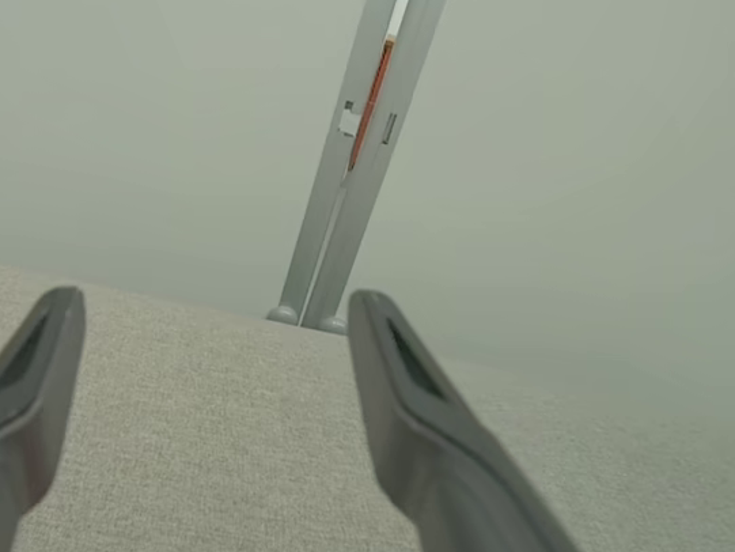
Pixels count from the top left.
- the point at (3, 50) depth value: 0.661 m
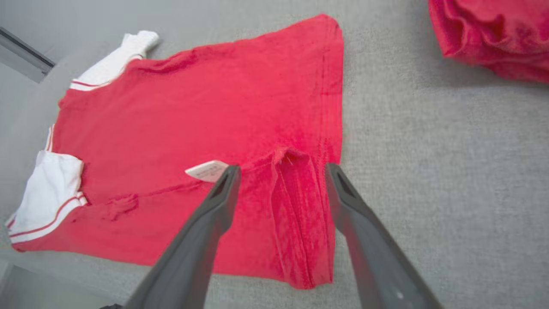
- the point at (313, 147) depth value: 0.172 m
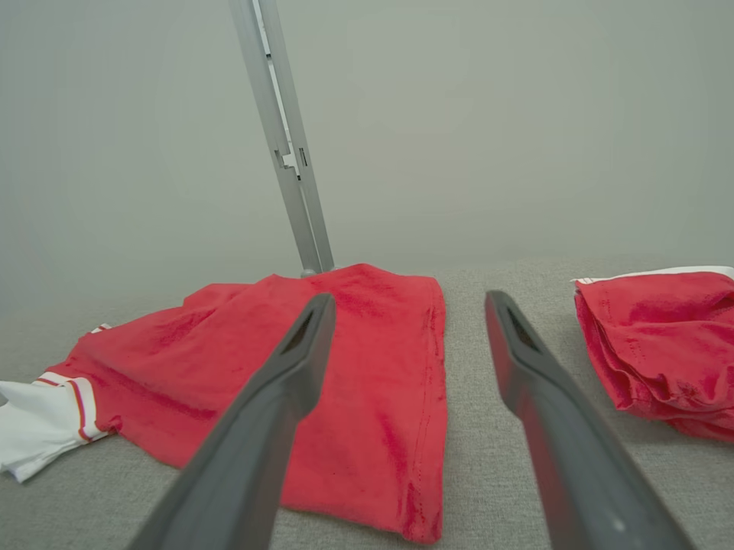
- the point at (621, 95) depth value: 0.627 m
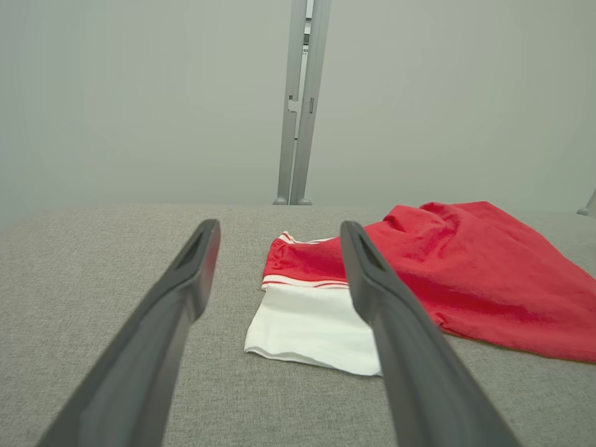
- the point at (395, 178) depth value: 0.868 m
